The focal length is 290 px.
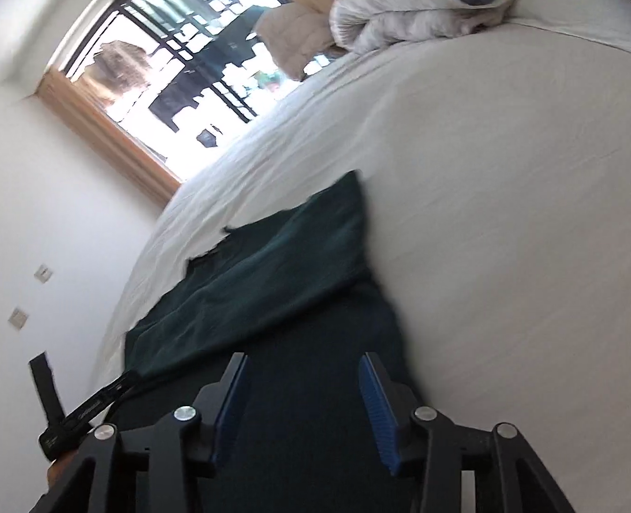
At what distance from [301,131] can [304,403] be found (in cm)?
57.9

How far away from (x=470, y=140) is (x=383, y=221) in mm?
136

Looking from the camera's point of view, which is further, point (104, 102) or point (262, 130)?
point (104, 102)

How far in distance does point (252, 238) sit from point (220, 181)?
50.9 cm

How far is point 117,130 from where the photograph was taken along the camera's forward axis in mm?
1817

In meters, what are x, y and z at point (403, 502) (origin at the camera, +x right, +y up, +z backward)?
(0.046, -0.120, -0.099)

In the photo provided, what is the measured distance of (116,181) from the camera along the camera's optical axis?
192.7cm

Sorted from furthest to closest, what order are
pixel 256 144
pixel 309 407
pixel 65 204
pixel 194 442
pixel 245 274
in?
pixel 65 204
pixel 256 144
pixel 245 274
pixel 309 407
pixel 194 442

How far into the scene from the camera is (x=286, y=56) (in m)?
1.65

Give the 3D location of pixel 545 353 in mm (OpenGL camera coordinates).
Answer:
(123, -47, -109)

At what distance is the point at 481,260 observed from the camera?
169 mm

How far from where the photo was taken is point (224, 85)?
2.06 m

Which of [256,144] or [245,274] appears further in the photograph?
[256,144]

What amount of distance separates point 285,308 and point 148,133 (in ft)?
11.94

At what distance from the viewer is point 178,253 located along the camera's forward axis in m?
0.59

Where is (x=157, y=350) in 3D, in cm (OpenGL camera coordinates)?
(-21.2, -12.1, -32.9)

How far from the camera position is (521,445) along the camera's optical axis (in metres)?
0.05

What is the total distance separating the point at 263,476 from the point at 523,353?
0.18 m

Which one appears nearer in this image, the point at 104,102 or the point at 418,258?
the point at 418,258

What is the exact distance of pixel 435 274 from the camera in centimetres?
18.5

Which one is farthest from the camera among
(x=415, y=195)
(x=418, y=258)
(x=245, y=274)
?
(x=245, y=274)

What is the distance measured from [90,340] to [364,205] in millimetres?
1608

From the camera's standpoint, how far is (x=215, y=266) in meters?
0.40
